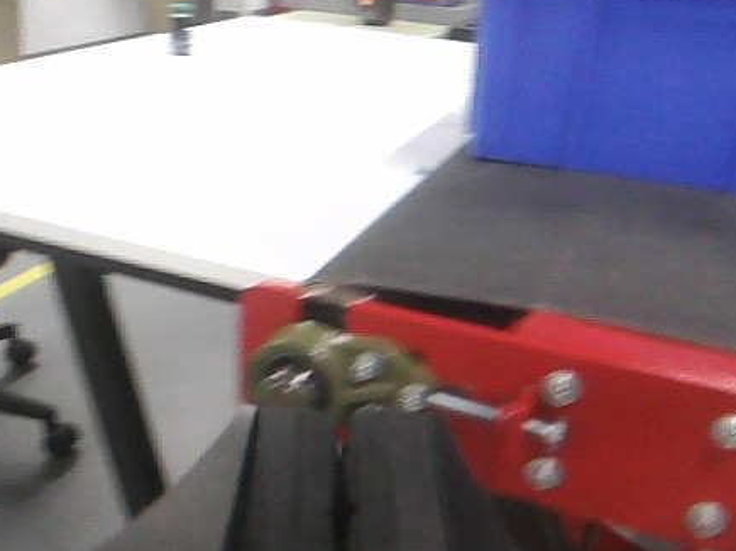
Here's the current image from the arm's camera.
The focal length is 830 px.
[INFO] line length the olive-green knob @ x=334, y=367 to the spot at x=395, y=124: 0.665 m.
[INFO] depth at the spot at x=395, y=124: 1.097 m.
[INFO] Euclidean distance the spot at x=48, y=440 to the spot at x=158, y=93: 1.274 m.
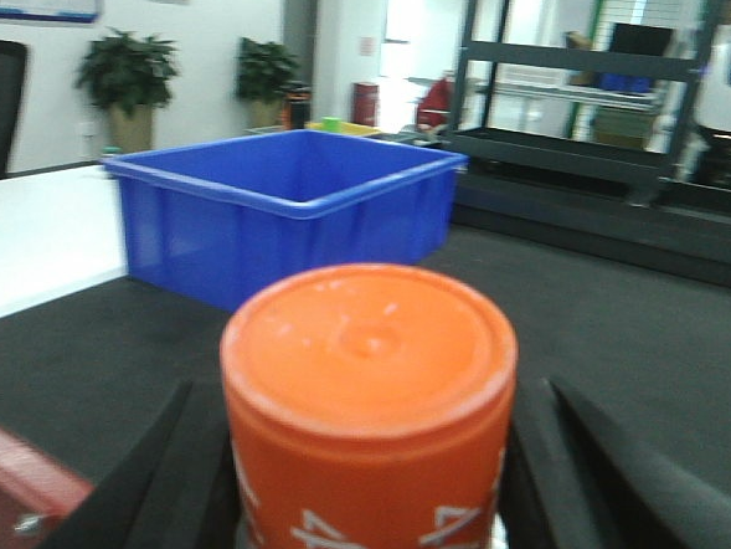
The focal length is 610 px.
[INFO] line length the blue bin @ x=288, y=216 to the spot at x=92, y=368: 0.265 m.
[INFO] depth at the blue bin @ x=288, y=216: 0.668 m.
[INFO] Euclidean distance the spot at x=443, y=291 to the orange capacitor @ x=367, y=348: 0.021 m.
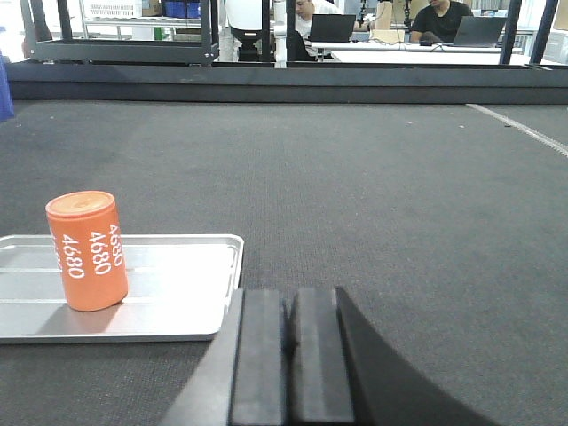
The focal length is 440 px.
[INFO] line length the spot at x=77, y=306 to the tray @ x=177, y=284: 0.075 m.
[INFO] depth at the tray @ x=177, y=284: 0.363 m.
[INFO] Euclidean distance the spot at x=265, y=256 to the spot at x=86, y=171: 0.333 m.
